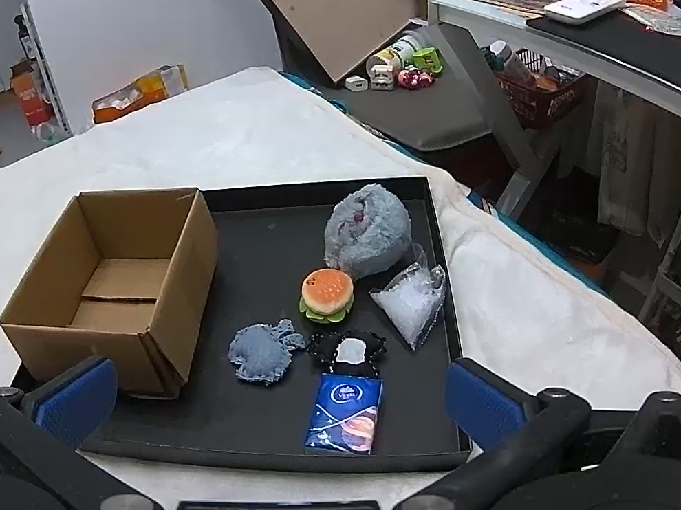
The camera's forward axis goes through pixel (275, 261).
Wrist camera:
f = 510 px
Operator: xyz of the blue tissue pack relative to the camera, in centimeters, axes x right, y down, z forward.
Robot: (5.5, 13.7, 39.6)
